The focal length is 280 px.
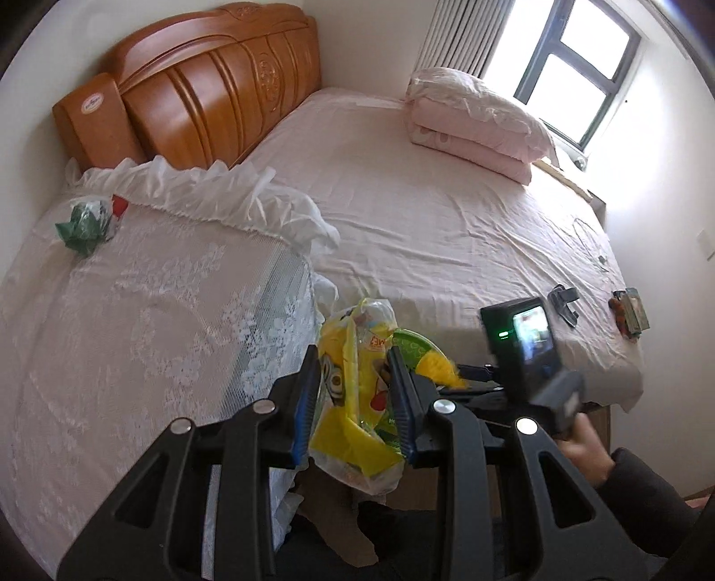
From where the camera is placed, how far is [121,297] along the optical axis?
224 millimetres

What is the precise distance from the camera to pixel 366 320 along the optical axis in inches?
4.66

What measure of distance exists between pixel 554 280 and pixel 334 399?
0.998 metres

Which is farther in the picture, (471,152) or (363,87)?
(363,87)

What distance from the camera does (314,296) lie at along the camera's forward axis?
36.4 cm

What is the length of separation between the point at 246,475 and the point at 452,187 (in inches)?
42.40

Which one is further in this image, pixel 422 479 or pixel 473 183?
pixel 473 183

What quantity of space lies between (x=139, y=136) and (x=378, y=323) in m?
0.668

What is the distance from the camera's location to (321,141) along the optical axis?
964mm

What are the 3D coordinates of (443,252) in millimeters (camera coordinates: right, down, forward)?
(257, -110, 752)

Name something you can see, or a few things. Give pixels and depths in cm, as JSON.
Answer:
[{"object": "wrapper", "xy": [357, 389], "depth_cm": 10.7}]

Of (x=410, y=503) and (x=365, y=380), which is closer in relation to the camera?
(x=365, y=380)

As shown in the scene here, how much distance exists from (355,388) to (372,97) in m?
1.709

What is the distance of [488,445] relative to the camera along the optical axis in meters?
0.063

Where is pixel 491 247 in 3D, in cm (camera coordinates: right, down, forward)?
(44.9, -14.0, 80.5)

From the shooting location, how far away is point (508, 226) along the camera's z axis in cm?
89.2

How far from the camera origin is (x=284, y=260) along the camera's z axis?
0.287 m

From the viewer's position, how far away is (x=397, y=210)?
0.814 metres
